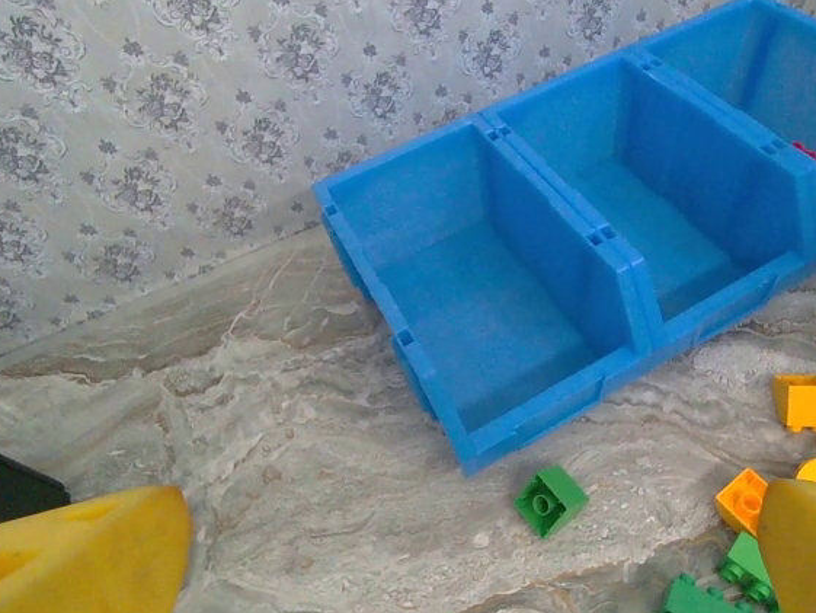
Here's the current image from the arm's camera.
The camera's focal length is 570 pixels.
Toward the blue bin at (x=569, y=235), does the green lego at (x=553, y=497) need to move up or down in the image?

up

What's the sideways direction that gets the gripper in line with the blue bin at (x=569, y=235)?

right

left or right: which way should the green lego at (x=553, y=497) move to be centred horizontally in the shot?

left

